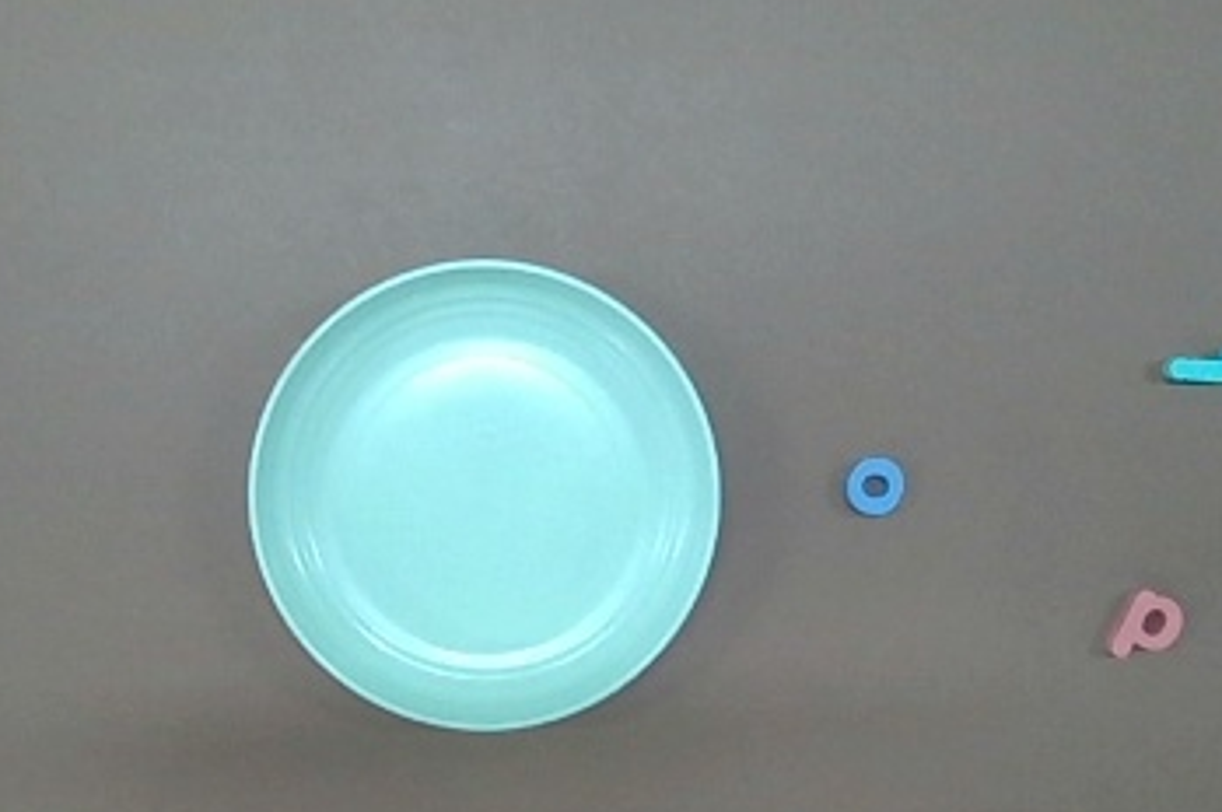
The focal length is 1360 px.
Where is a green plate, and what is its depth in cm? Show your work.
Pixel: (481, 456)
Edge pixels: (319, 331), (648, 660)
Apparent span = sqrt((648 - 319)^2 + (660 - 331)^2) = 465 px
Real span: about 19.5 cm
Depth = focal length * real span / apparent span = 1360 * 19.5 / 465 = 57.0 cm
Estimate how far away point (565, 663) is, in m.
0.588
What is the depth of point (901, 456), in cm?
58.9
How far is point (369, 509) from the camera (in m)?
0.584
